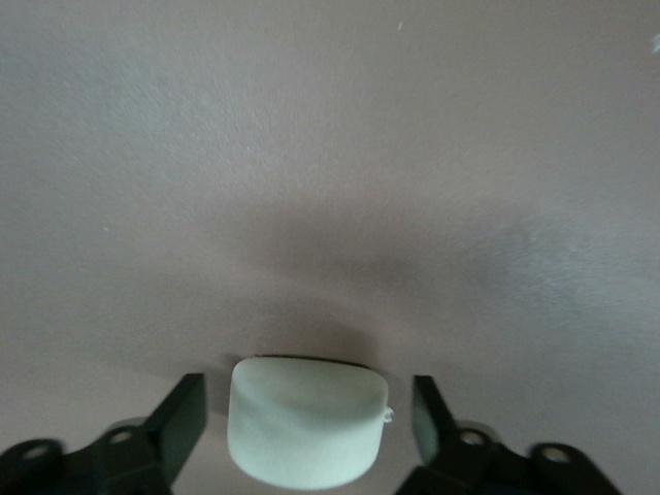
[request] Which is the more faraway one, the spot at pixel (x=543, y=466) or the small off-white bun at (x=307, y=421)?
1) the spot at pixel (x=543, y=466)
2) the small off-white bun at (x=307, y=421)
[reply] 2) the small off-white bun at (x=307, y=421)
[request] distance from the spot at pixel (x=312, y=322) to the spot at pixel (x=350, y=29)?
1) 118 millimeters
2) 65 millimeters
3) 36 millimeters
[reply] 1) 118 millimeters
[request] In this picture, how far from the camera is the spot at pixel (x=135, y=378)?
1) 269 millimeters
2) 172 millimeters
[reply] 2) 172 millimeters
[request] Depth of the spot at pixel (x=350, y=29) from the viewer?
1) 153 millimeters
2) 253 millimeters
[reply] 1) 153 millimeters
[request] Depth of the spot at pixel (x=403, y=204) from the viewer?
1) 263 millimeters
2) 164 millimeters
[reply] 2) 164 millimeters
